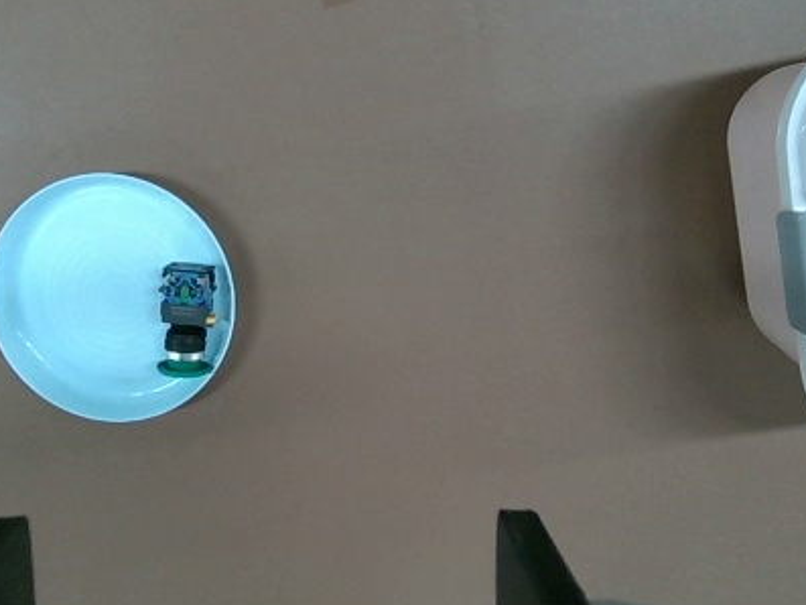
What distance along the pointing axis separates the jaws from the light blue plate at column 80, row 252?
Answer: 41.8 cm
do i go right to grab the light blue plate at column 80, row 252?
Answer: no
